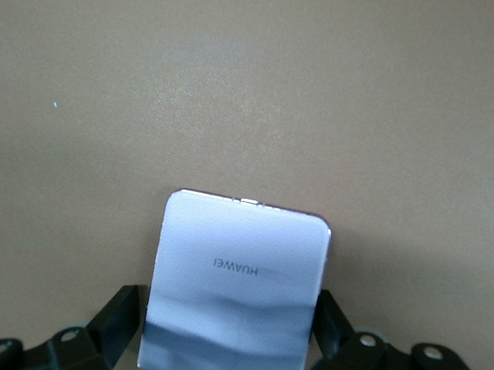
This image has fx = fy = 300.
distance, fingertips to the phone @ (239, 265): 4 centimeters.
